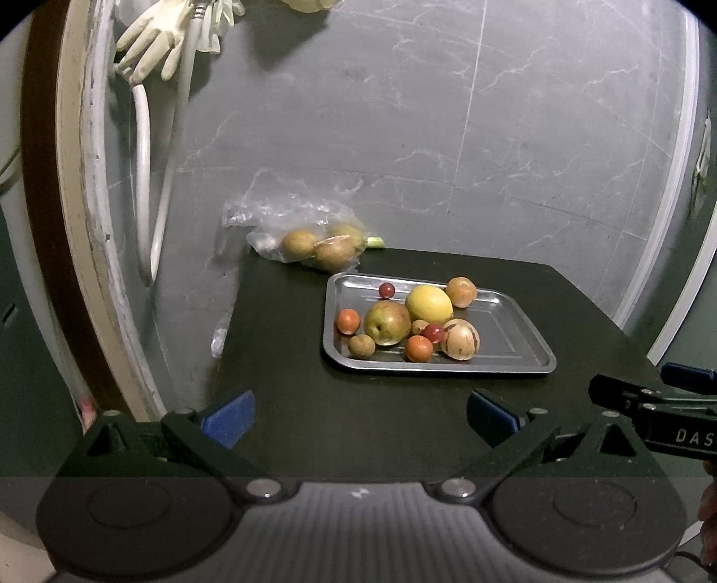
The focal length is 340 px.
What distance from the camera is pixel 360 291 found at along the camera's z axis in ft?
1.61

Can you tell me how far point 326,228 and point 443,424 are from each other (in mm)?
355

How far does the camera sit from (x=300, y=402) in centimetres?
31.0

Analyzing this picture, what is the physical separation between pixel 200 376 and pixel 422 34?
0.89 meters

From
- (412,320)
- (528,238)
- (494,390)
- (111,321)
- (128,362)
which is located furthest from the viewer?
(528,238)

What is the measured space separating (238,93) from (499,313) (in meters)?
0.56

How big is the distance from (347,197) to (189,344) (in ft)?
1.59

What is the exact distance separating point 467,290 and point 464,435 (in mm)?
239

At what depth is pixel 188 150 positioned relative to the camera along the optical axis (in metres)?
0.47

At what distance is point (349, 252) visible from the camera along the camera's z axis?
1.684ft

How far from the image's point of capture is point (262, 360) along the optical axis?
34.7 cm

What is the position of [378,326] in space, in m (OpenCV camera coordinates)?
(0.014, 0.013, 0.364)

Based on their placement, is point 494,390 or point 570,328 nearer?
point 494,390

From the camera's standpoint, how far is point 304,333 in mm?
395

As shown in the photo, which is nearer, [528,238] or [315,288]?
[315,288]

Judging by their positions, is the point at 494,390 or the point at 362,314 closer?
the point at 494,390

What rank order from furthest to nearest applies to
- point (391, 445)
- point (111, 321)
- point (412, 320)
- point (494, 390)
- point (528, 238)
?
point (528, 238) > point (111, 321) > point (412, 320) > point (494, 390) > point (391, 445)

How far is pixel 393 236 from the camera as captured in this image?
0.64 metres

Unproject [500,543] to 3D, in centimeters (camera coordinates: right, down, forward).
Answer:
(2.2, 3.7, 4.1)

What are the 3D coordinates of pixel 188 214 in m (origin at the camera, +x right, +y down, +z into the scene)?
(-0.327, -0.184, 0.537)

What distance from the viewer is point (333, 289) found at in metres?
0.46

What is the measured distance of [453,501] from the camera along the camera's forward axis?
0.06 m

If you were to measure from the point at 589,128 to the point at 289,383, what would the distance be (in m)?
0.81
